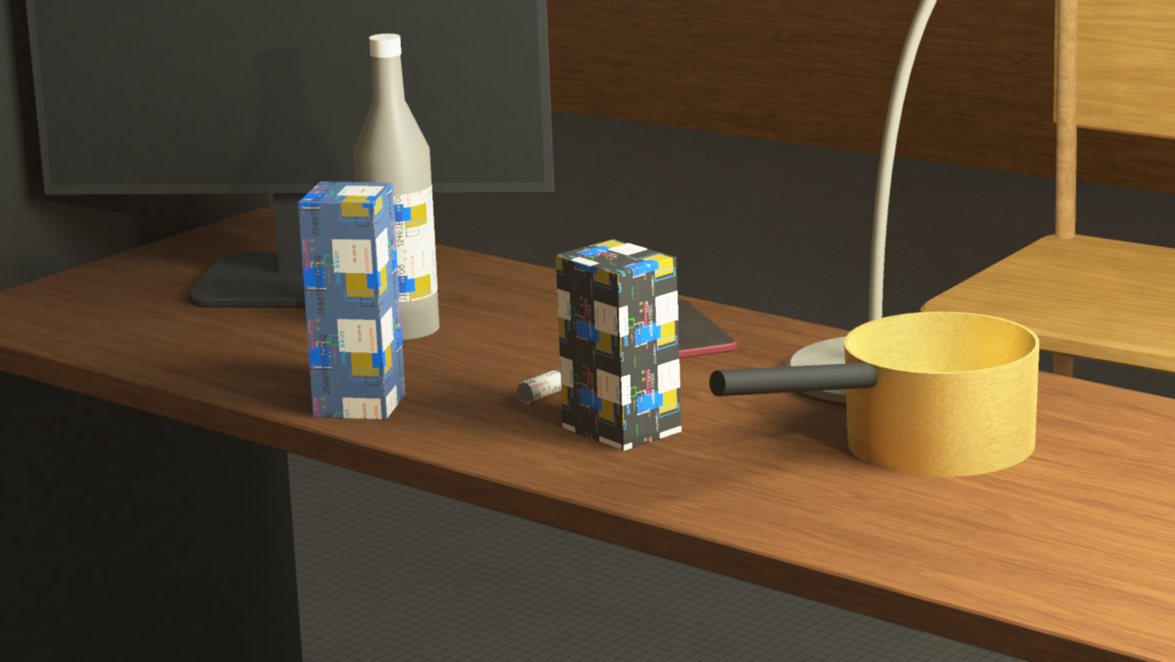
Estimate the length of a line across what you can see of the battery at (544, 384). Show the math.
Actual span ≈ 4.3 cm
Endpoints: (518, 395), (559, 379)
Span in the image = sqrt((559 - 518)^2 + (395 - 379)^2) = 44 px
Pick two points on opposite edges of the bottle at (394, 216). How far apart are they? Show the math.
Actual span ≈ 30.7 cm
Endpoints: (383, 33), (403, 339)
Span in the image = sqrt((403 - 383)^2 + (339 - 33)^2) = 307 px
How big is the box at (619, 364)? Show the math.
Actual span ≈ 19.0 cm
Endpoints: (615, 239), (622, 449)
Span in the image = sqrt((622 - 615)^2 + (449 - 239)^2) = 210 px
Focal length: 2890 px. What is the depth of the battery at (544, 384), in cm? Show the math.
Distance from the camera = focal length * actual span / span in the image = 2890 * 4.3 / 44 = 282.4 cm
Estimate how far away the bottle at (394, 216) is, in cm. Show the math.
Distance from the camera = focal length * actual span / span in the image = 2890 * 30.7 / 307 = 289.0 cm
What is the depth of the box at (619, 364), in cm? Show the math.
Distance from the camera = focal length * actual span / span in the image = 2890 * 19.0 / 210 = 261.5 cm
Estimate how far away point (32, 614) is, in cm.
322.7
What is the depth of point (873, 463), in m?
2.521
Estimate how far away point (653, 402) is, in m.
2.589
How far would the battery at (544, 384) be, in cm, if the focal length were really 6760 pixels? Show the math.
Distance from the camera = focal length * actual span / span in the image = 6760 * 4.3 / 44 = 660.6 cm
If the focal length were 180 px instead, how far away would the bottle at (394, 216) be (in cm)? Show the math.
Distance from the camera = focal length * actual span / span in the image = 180 * 30.7 / 307 = 18.0 cm
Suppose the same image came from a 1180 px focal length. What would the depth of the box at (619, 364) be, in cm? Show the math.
Distance from the camera = focal length * actual span / span in the image = 1180 * 19.0 / 210 = 106.8 cm
